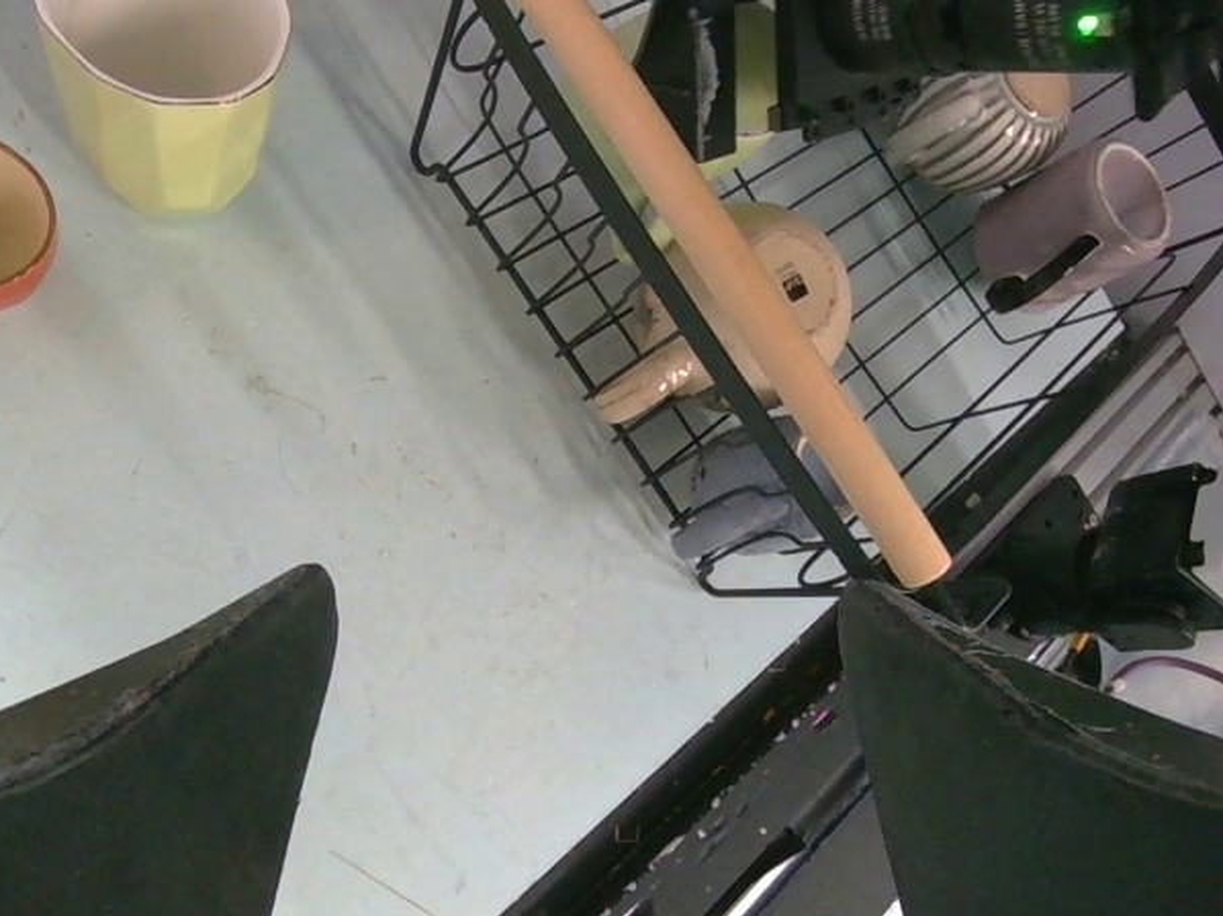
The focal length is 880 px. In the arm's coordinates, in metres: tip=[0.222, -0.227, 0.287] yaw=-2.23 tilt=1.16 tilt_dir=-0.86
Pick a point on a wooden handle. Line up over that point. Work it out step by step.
Wooden handle: at (608, 82)
Going straight down, the gripper lands at: (328, 666)
Gap right in the image: about 0.045 m
Gap up in the image: about 0.174 m
Image right, in the arm's axes = (cos(yaw), sin(yaw)) = (cos(-2.23), sin(-2.23)) = (-0.612, -0.790)
Image up, in the arm's axes = (-sin(yaw), cos(yaw)) = (0.790, -0.612)
Move = gap right * image right + gap up * image up = 0.045 * (-0.612, -0.790) + 0.174 * (0.790, -0.612) = (0.110, -0.142) m
New position = tip + move = (0.222, -0.227) + (0.110, -0.142) = (0.332, -0.369) m
Distance to move = sqrt(0.110^2 + (-0.142)^2) = 0.180 m
Already lined up (within 0.02 m)? 0.180 >= 0.02, so no
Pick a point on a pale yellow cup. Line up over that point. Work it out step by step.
Pale yellow cup: at (162, 62)
Going straight down, the gripper lands at: (328, 666)
Gap right in the image: about -0.092 m
Gap up in the image: about 0.246 m
Image right, in the arm's axes = (cos(yaw), sin(yaw)) = (cos(-2.23), sin(-2.23)) = (-0.612, -0.790)
Image up, in the arm's axes = (-sin(yaw), cos(yaw)) = (0.790, -0.612)
Move = gap right * image right + gap up * image up = -0.092 * (-0.612, -0.790) + 0.246 * (0.790, -0.612) = (0.251, -0.078) m
New position = tip + move = (0.222, -0.227) + (0.251, -0.078) = (0.473, -0.305) m
Distance to move = sqrt(0.251^2 + (-0.078)^2) = 0.263 m
Already lined up (within 0.02 m)? 0.263 >= 0.02, so no
